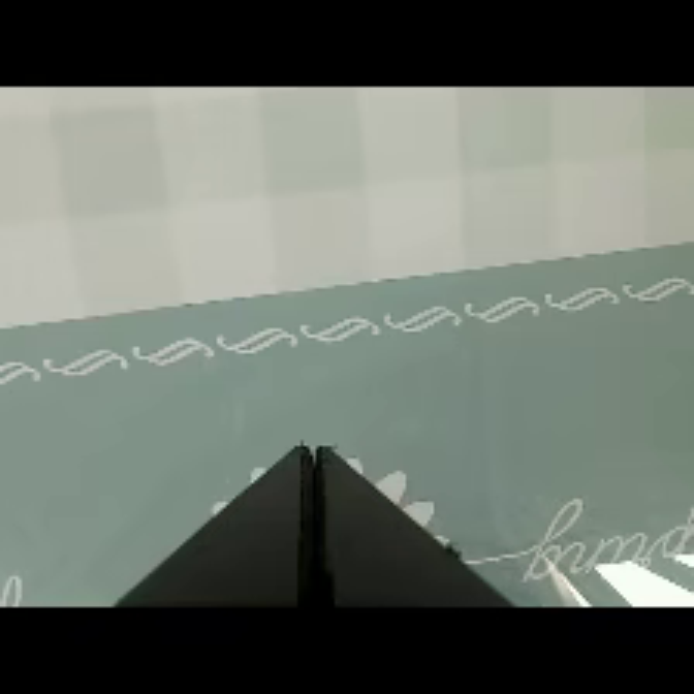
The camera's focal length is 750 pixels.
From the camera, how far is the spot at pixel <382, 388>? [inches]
12.9
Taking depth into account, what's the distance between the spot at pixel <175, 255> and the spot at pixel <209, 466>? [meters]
0.092
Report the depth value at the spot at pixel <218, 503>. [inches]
12.9
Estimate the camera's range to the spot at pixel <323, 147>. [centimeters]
30.3
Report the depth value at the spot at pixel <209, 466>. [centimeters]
32.5
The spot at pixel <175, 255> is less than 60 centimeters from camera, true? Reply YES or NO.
YES.
